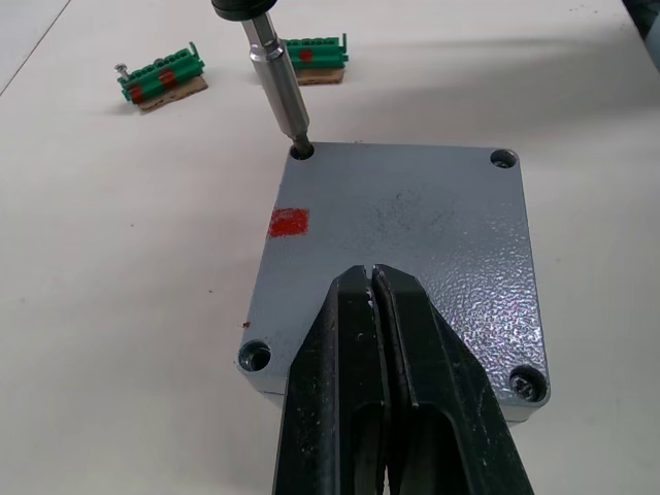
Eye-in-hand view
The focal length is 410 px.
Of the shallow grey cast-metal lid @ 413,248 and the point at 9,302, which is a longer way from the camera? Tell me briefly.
The point at 9,302, by depth.
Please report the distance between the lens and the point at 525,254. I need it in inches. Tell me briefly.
Looks like 4.1 inches.
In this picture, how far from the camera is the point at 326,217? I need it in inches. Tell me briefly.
4.5 inches, roughly.
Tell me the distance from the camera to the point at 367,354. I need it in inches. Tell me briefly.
About 2.6 inches from the camera.
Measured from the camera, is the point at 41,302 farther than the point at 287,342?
Yes.
